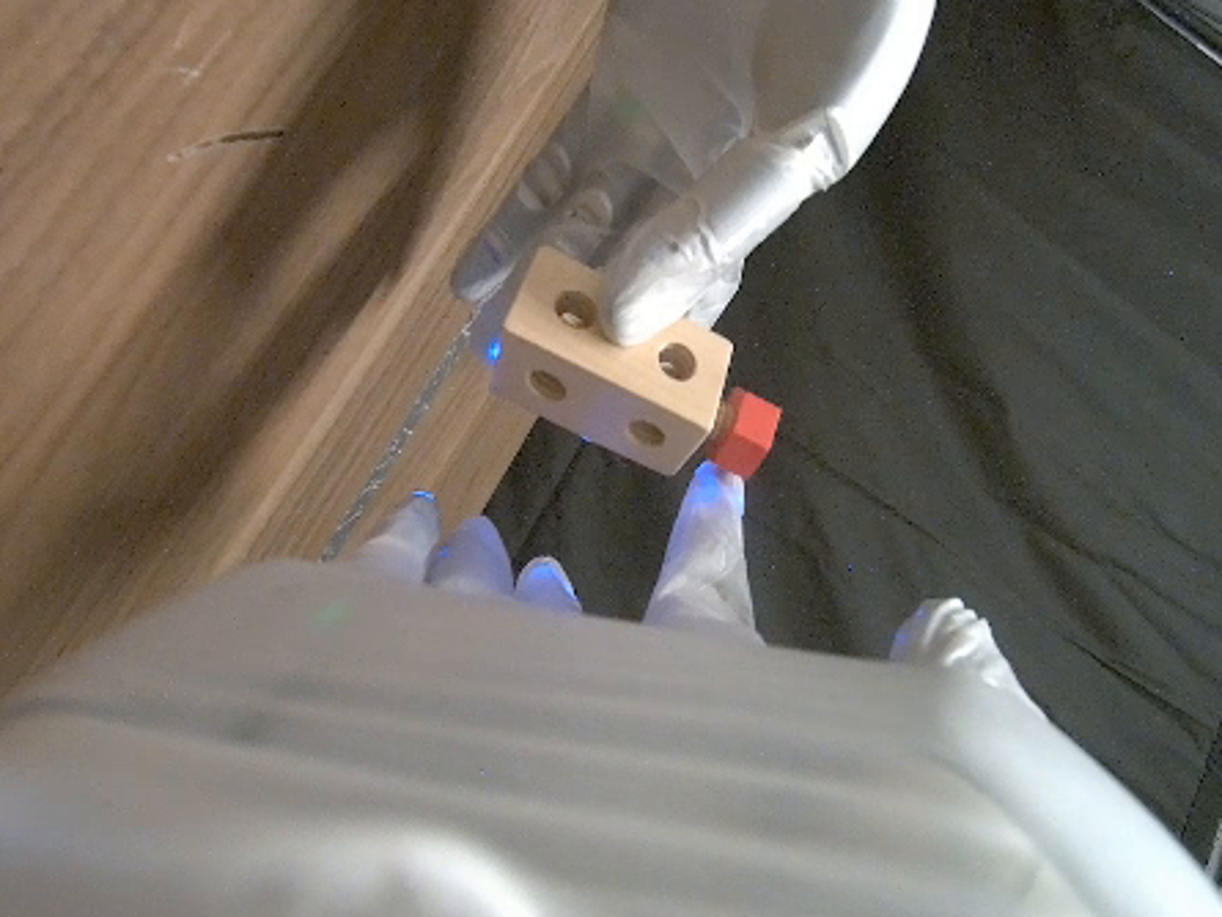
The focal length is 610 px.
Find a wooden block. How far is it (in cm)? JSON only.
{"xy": [632, 393], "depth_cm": 16.5}
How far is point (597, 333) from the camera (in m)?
0.17
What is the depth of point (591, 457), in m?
0.64
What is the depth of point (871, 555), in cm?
67.0
